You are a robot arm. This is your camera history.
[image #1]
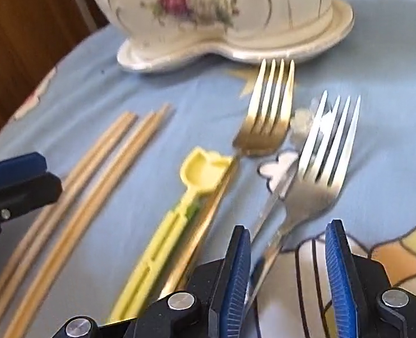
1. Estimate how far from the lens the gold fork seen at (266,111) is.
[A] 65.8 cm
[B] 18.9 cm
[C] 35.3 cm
[B]
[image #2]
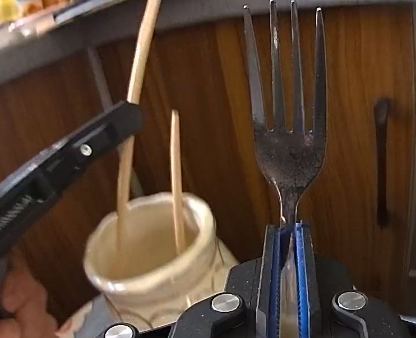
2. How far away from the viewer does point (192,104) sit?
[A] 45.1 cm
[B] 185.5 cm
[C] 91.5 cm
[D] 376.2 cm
[A]
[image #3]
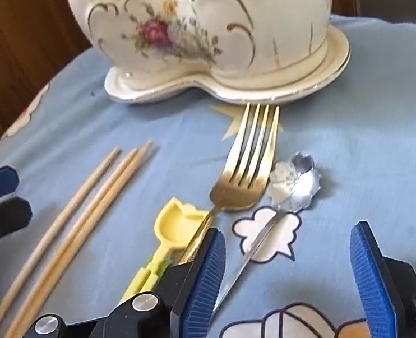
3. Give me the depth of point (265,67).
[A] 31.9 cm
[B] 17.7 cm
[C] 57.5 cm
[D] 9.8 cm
[B]
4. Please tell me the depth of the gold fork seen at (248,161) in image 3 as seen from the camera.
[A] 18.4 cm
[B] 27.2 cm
[A]
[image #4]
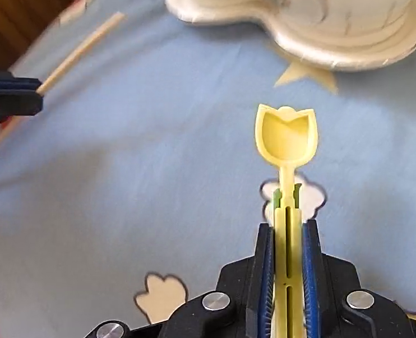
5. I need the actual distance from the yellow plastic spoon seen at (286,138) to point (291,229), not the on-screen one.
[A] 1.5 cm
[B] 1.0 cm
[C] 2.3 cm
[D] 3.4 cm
[D]
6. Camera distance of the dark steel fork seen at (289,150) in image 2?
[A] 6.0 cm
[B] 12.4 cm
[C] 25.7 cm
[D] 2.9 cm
[B]
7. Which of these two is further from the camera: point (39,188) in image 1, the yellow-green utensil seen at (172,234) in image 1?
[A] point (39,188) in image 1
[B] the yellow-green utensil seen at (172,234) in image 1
[A]
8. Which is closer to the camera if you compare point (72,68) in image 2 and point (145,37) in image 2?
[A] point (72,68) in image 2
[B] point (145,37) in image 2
[B]
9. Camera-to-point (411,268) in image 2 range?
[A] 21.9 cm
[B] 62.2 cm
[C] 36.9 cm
[C]
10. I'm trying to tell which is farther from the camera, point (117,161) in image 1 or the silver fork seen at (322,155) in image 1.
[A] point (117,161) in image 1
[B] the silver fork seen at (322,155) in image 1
[A]
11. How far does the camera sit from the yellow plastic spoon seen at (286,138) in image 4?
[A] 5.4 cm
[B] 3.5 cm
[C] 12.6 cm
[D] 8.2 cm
[C]
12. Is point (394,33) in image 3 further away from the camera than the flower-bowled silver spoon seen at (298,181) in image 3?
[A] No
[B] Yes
[B]
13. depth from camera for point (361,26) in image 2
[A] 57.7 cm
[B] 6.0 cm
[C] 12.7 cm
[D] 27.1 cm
[D]
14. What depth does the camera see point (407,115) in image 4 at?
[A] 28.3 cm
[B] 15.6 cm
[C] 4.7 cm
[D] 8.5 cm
[B]
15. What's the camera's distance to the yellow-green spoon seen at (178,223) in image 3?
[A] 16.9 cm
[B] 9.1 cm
[A]
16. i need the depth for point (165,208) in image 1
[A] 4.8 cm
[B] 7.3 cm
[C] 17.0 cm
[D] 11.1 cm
[C]
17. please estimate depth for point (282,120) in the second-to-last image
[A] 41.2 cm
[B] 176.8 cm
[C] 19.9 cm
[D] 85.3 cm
[C]
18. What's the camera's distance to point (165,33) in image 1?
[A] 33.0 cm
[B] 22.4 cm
[B]
